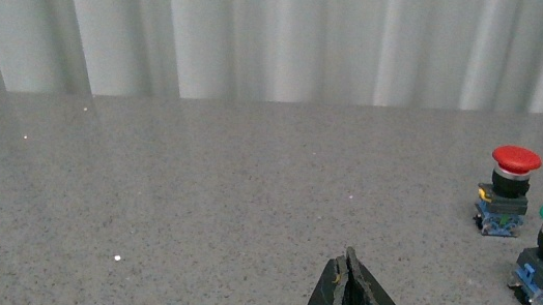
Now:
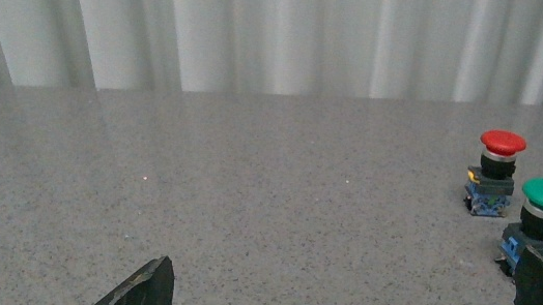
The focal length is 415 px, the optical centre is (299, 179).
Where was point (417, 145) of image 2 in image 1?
[423, 157]
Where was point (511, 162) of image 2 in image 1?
[525, 181]
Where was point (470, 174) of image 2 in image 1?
[481, 191]
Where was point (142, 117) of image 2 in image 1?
[138, 126]
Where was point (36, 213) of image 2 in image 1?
[24, 232]
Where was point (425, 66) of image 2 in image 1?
[430, 73]
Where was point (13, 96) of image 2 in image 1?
[7, 103]
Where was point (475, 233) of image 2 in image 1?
[486, 254]
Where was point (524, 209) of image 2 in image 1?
[542, 234]
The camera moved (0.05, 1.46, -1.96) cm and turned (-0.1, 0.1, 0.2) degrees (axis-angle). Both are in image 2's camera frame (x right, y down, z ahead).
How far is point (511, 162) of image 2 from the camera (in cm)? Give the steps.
Match in image 1: (525, 181)
Lens distortion: small
Corrected for the turn = (525, 181) rotated by (0.1, -0.1, -0.2) degrees = (524, 179)
Parallax in y = 179 - 162 = 17 px
Pixels from centre = 179 - 179 = 0 px
Depth = (focal length * move down - pixels from centre * move ahead) / parallax = (415 * 1.46 - 0 * (-1.96)) / 17 = (605.9 - 0) / 17 = 605.9 / 17 = 35.6 cm
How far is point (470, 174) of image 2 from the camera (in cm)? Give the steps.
Match in image 1: (481, 191)
Lens distortion: small
Corrected for the turn = (481, 191) rotated by (0.1, -0.1, -0.2) degrees = (480, 190)
Parallax in y = 190 - 174 = 16 px
Pixels from centre = 190 - 179 = 11 px
Depth = (focal length * move down - pixels from centre * move ahead) / parallax = (415 * 1.46 - 11 * (-1.96)) / 16 = (605.9 - (-21.56)) / 16 = 627.46 / 16 = 39.2 cm
